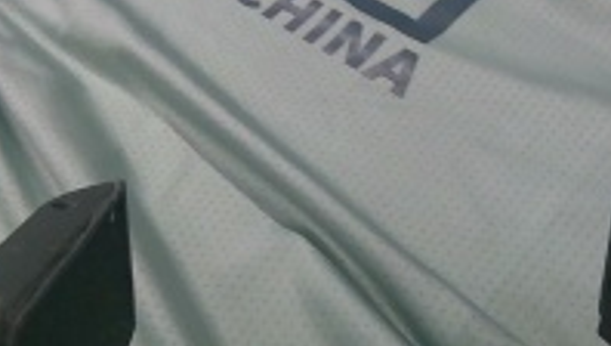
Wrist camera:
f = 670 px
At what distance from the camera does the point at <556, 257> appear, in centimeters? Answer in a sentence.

From the lens, the point at <556, 257> is about 17.8 centimeters away.

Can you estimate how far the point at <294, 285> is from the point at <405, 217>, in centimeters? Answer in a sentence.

The estimated distance from the point at <294, 285> to the point at <405, 217> is 3.7 centimeters.

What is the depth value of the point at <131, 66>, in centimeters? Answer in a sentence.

The distance from the camera to the point at <131, 66> is 22.5 centimeters.

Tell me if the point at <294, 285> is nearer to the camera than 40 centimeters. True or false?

true

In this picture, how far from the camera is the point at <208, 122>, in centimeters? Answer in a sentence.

The point at <208, 122> lies at roughly 21.0 centimeters from the camera.

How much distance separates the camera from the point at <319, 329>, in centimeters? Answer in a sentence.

Measured from the camera, the point at <319, 329> is 17.1 centimeters away.

